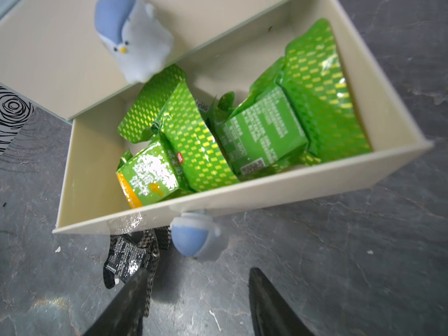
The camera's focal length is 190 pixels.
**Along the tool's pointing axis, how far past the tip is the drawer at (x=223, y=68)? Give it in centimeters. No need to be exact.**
Still 10cm.

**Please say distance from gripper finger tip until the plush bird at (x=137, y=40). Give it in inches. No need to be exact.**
Something like 4in.

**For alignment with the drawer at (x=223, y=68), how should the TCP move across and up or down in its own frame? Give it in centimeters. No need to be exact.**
It's 2cm to the right and 9cm up in the gripper's frame.

